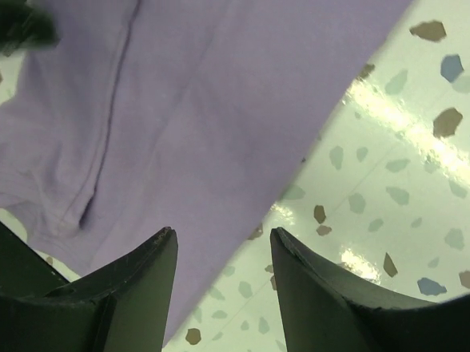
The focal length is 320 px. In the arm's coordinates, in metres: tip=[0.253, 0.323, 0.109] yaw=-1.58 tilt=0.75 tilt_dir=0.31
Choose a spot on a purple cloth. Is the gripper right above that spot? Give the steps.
Purple cloth: at (173, 113)
Where the gripper would land: (258, 199)
Gap right in the picture ~ -0.067 m
Gap up in the picture ~ 0.064 m
Picture right, in the arm's axes = (cos(yaw), sin(yaw)) = (cos(-1.58), sin(-1.58)) = (-0.009, -1.000)
Picture up, in the arm's axes = (-sin(yaw), cos(yaw)) = (1.000, -0.009)
Move = gap right * picture right + gap up * picture up = -0.067 * (-0.009, -1.000) + 0.064 * (1.000, -0.009) = (0.065, 0.066) m
Target = tip + move = (0.253, 0.323) + (0.065, 0.066) = (0.318, 0.389) m
Distance to move = sqrt(0.065**2 + 0.066**2) = 0.093 m
Lined up (within 0.02 m)? 0.093 >= 0.02, so no
